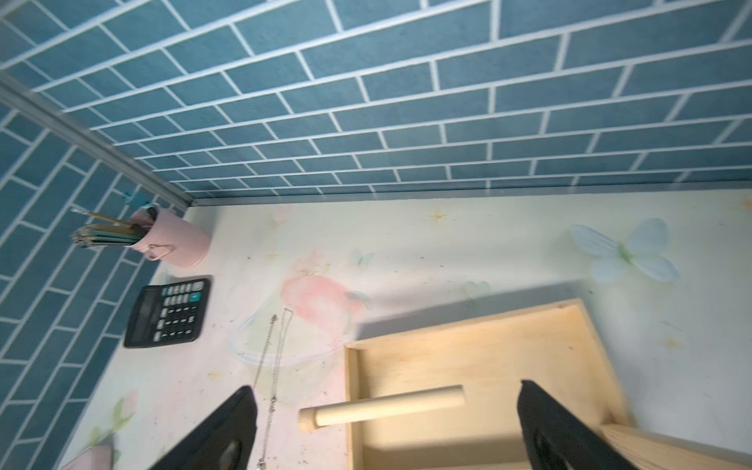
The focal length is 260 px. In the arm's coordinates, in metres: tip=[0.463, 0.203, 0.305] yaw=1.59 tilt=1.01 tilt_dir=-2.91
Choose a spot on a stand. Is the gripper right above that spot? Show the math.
Stand: pixel (351, 391)
Going straight down, the gripper lands at: (437, 401)
Gap right in the image ≈ -0.132 m
Gap up in the image ≈ 0.012 m
Image right, in the arm's axes = (cos(yaw), sin(yaw)) = (cos(1.59), sin(1.59)) = (-0.019, 1.000)
Image up, in the arm's axes = (-sin(yaw), cos(yaw)) = (-1.000, -0.019)
Move = gap right * image right + gap up * image up = -0.132 * (-0.019, 1.000) + 0.012 * (-1.000, -0.019) = (-0.009, -0.132) m
Goal = tip + move = (0.463, 0.203) + (-0.009, -0.132) = (0.454, 0.071) m
Distance to move = sqrt((-0.009)^2 + (-0.132)^2) = 0.132 m
Lined up (within 0.02 m)? 0.132 >= 0.02, so no
